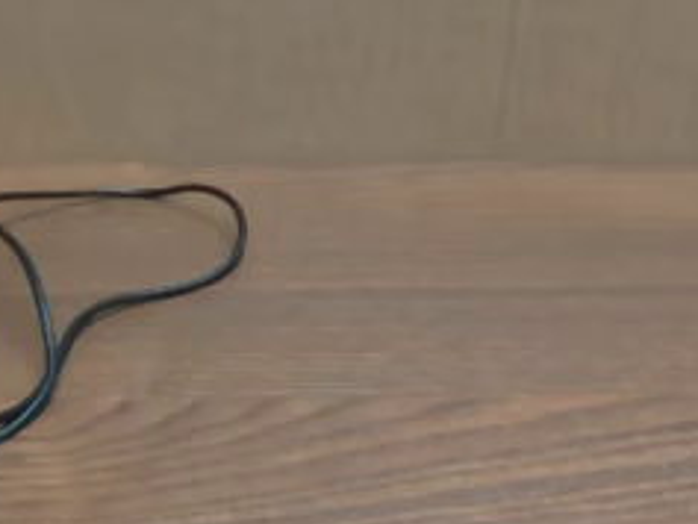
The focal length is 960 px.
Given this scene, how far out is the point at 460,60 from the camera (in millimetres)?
604

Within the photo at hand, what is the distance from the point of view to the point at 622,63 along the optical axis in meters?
0.614

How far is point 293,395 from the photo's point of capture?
15.89 inches

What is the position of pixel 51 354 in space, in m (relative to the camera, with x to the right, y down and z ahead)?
(-0.132, 0.041, 0.415)

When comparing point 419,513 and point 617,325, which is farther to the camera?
point 617,325

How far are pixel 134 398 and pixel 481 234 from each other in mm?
232

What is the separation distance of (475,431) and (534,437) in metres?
0.024

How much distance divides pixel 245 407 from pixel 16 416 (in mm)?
94

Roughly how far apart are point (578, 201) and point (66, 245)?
0.302 m

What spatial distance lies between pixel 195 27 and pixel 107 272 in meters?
0.176

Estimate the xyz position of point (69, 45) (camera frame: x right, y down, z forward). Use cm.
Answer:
(-17.1, -13.2, 57.7)

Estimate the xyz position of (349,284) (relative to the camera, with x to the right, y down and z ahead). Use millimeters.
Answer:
(-1, 12, 487)

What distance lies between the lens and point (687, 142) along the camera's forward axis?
0.642 meters

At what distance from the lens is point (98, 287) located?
476 mm

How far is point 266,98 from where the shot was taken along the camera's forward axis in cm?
60.2

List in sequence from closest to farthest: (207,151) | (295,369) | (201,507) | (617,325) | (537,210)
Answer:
(201,507) < (295,369) < (617,325) < (537,210) < (207,151)

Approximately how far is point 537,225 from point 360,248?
0.108 m

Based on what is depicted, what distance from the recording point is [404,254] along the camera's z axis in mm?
518

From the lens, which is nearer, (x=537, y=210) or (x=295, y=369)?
(x=295, y=369)

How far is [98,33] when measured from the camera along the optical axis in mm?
575

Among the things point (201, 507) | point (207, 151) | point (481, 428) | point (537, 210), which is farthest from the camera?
point (207, 151)

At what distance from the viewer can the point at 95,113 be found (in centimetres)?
59.7
